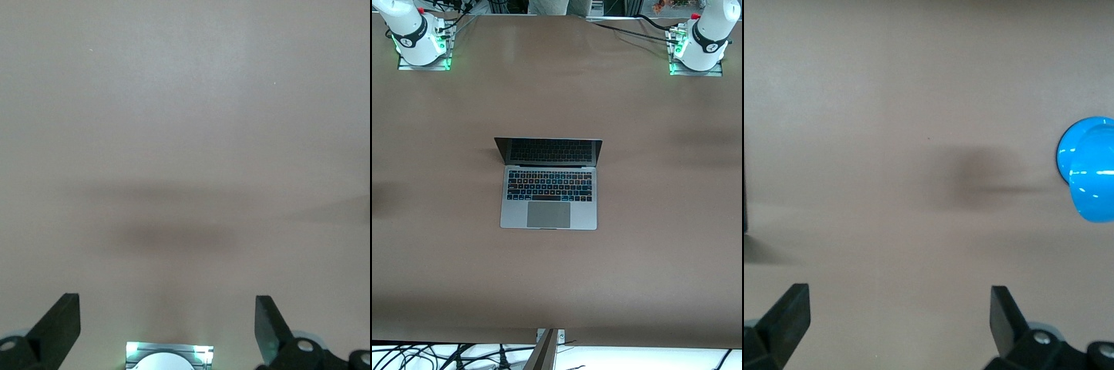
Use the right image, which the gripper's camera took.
Prompt: I need to line up with the lamp @ (1109, 170). How far sideways?
Response: Right 0.214 meters.

Prompt: How far forward of the tool tip is the lamp @ (1109, 170), along the tool axis?
Response: Approximately 0.173 meters.

Prompt: I'm the arm. In my wrist camera, how far is the lamp @ (1109, 170) above or below where I'm pointing?
Response: Up 0.049 meters.

